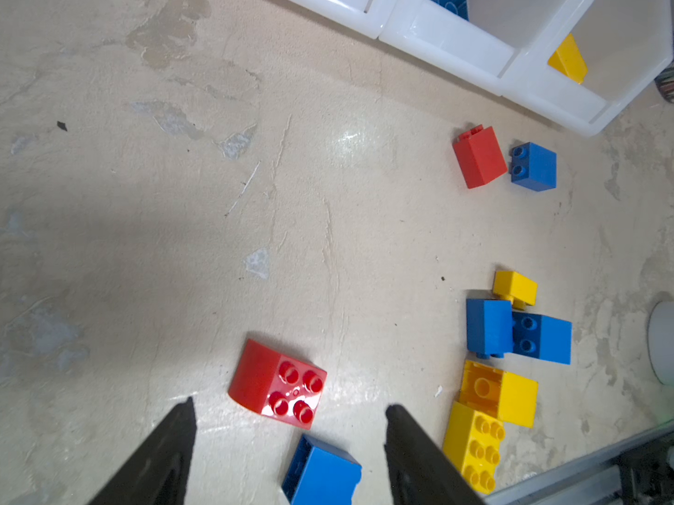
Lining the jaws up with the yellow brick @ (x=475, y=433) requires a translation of 0.13 metres to the right and 0.12 metres down.
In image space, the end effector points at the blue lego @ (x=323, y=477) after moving down.
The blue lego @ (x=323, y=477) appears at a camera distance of 0.18 metres.
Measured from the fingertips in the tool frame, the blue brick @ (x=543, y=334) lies 0.19 metres to the right, 0.08 metres down and 0.12 metres forward.
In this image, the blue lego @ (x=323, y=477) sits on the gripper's right.
